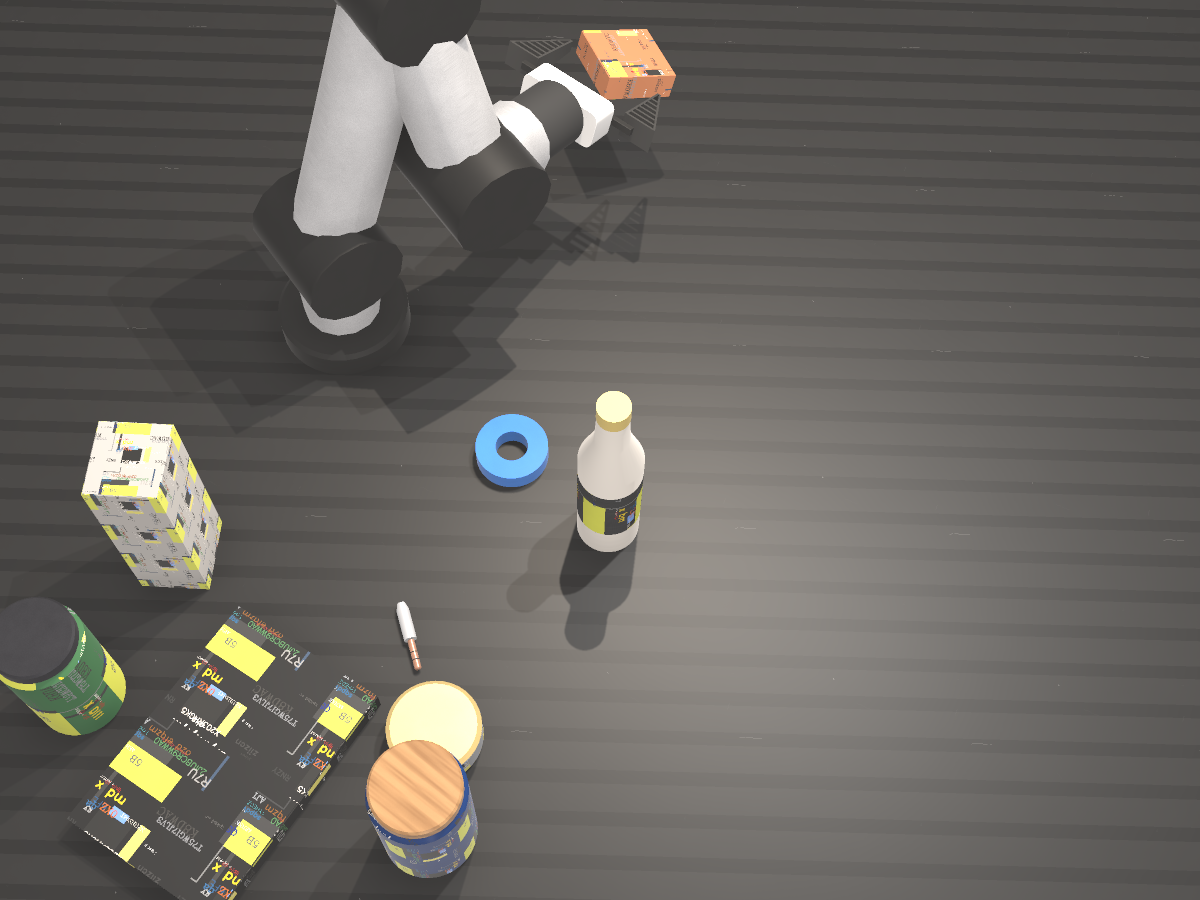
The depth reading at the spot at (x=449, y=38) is 4 ft.
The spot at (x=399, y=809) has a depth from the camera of 4 ft.
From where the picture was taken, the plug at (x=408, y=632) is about 4 ft away.
